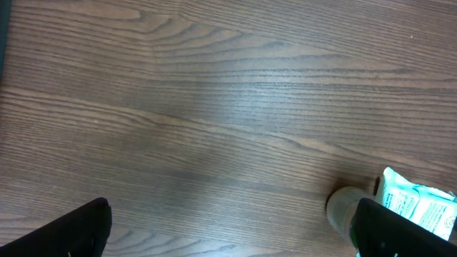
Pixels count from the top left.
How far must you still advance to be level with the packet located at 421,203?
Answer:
approximately 16.5 cm
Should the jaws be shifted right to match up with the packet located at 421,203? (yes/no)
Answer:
yes
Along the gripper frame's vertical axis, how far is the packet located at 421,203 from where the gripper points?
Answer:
15.5 cm down
